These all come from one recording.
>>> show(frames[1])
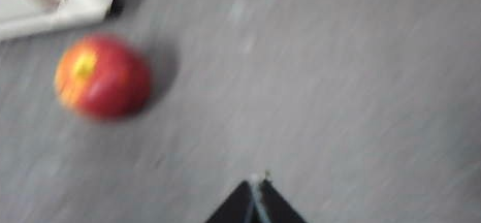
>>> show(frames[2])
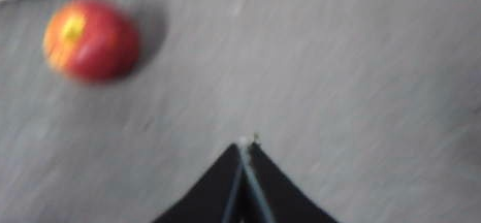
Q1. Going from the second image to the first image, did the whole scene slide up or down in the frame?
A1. down

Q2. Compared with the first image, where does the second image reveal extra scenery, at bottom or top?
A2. bottom

